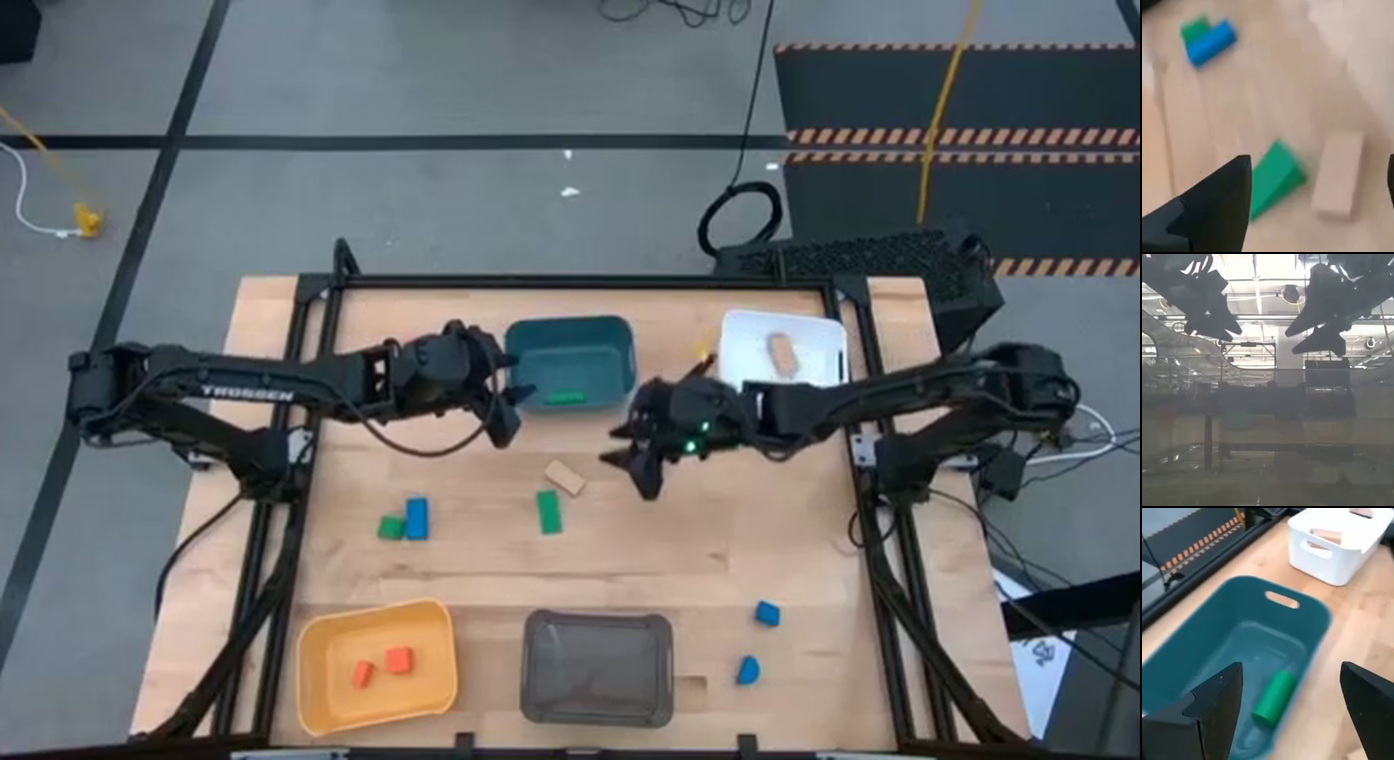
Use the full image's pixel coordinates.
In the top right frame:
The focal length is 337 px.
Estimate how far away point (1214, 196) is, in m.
0.074
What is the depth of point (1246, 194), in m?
0.093
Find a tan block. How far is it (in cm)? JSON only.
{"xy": [1337, 189], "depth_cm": 22.8}
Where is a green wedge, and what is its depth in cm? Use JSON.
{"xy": [1275, 179], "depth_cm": 24.7}
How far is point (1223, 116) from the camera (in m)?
0.326
